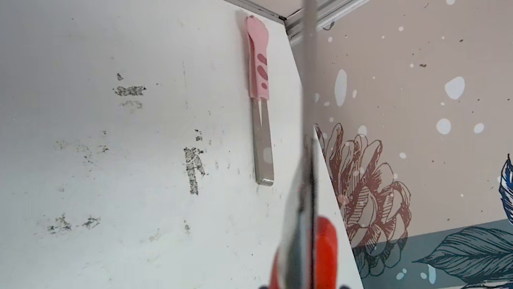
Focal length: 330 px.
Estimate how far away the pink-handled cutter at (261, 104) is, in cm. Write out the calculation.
Physical size ~ 23.4 cm
Endpoints: (256, 17), (266, 185)
Size in the image = sqrt((266 - 256)**2 + (185 - 17)**2) = 168 px
Depth = focal length * physical size / size in the image = 330 * 23.4 / 168 = 46.0 cm
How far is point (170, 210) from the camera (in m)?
0.30
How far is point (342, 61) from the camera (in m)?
0.65
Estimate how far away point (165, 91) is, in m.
0.34
